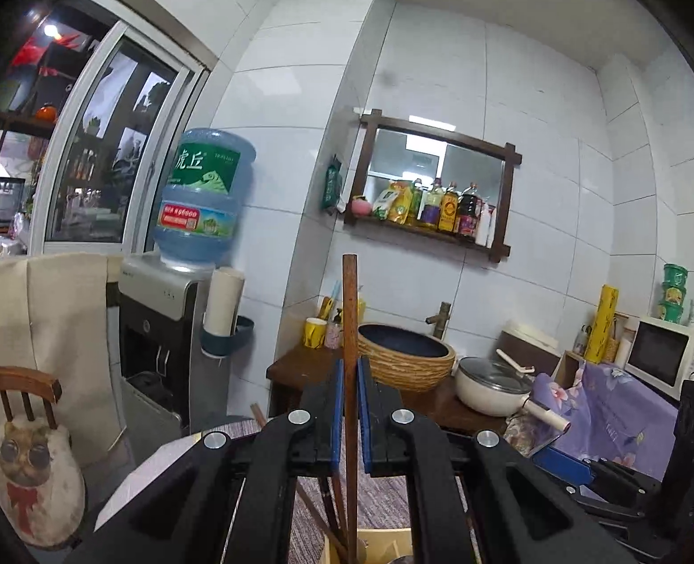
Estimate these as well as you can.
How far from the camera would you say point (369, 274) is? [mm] 1185 millimeters, roughly.
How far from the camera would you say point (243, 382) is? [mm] 879 millimeters, roughly.
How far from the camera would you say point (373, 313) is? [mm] 1186 millimeters, roughly.
